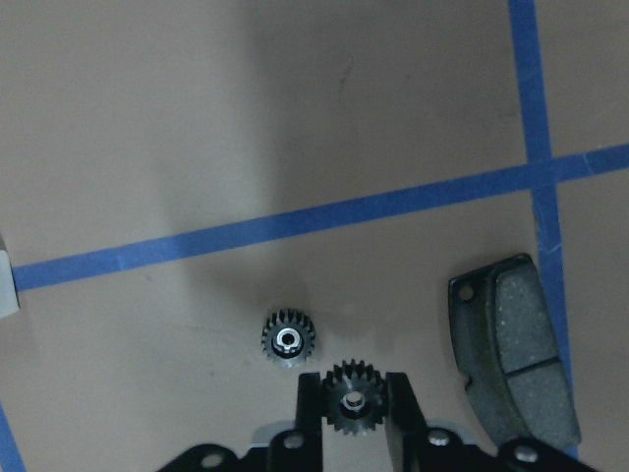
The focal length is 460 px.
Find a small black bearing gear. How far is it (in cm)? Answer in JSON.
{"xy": [289, 329], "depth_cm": 18.3}
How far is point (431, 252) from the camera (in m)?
0.186
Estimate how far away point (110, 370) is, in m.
0.190
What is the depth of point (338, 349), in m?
0.193
